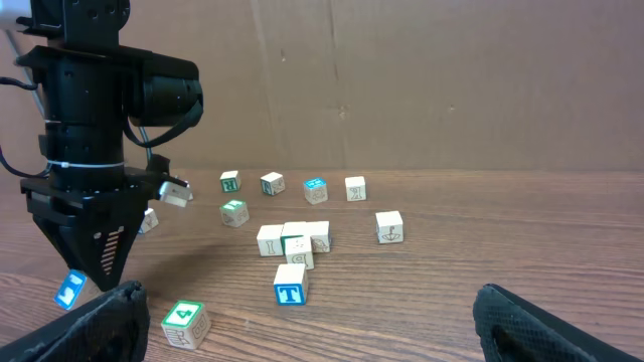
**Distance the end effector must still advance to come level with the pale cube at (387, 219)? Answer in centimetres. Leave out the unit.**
28.6

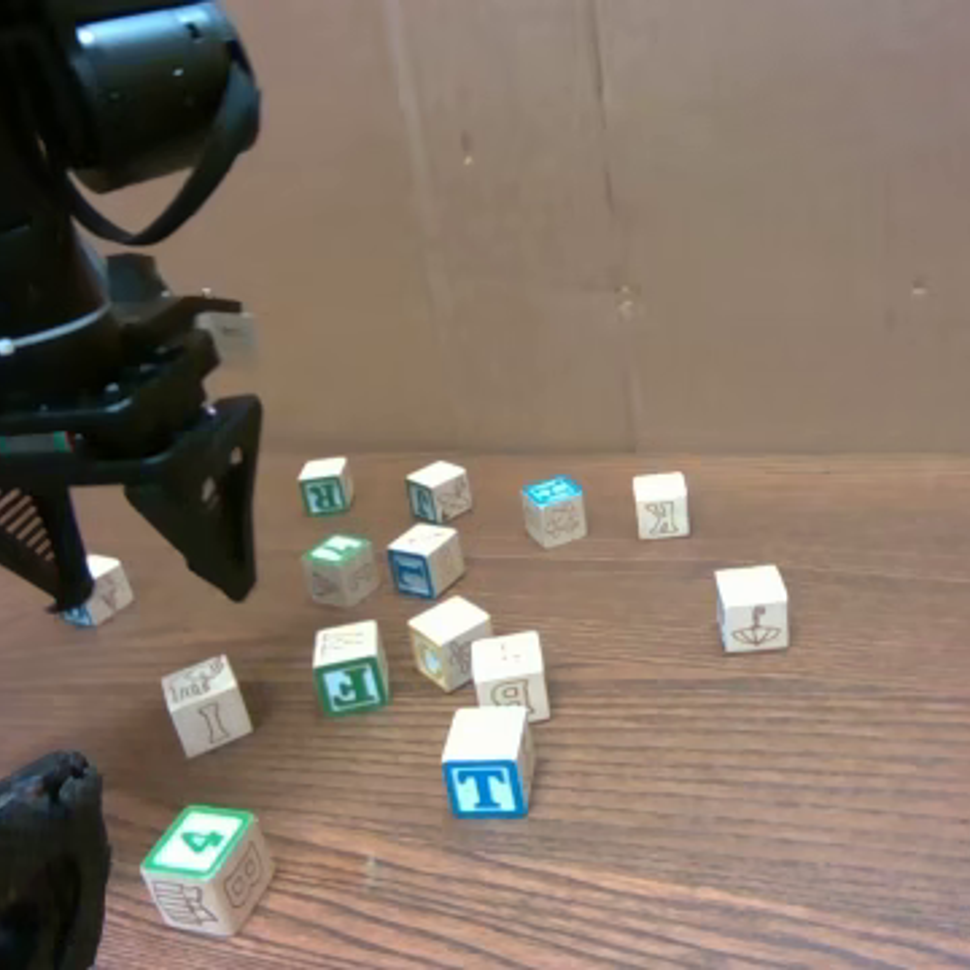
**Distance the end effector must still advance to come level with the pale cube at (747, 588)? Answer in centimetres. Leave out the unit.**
28.2

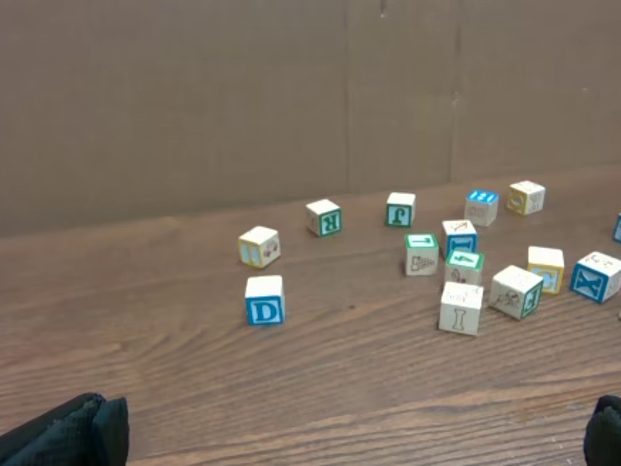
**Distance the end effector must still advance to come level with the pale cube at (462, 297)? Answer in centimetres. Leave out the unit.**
24.7

